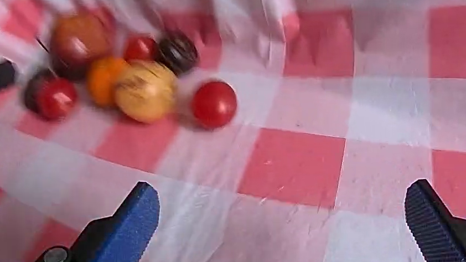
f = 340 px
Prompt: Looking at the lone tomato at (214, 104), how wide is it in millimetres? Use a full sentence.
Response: From the image, the width of the lone tomato at (214, 104) is estimated at 33 mm.

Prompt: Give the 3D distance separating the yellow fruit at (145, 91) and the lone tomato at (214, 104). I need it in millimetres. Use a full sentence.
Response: The actual distance between the yellow fruit at (145, 91) and the lone tomato at (214, 104) is close to 48 mm.

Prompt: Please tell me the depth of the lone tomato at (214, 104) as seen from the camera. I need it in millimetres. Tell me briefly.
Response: The lone tomato at (214, 104) sits 215 mm from the camera.

